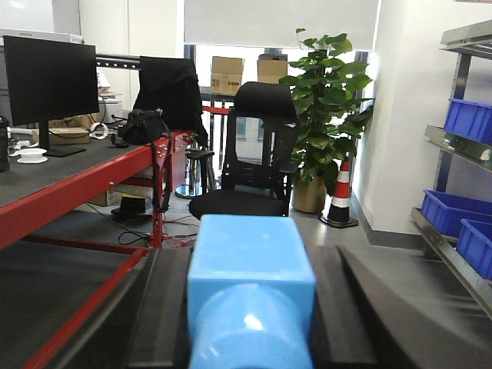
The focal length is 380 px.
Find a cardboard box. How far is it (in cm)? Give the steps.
Position in the image: (226, 68)
Endpoints: (225, 93), (228, 58)
Apparent size = √((228 - 225)² + (93 - 58)²) = 35 px
Physical size ≈ 27.2 cm
Depth = focal length × physical size / apparent size = 380 × 27.2 / 35 = 295.3 cm
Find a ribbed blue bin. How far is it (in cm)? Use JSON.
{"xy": [473, 246], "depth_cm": 171.5}
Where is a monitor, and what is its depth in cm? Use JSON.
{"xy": [51, 77], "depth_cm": 153.1}
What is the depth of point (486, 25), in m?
1.761
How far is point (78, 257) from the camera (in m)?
2.268
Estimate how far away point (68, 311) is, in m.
1.777
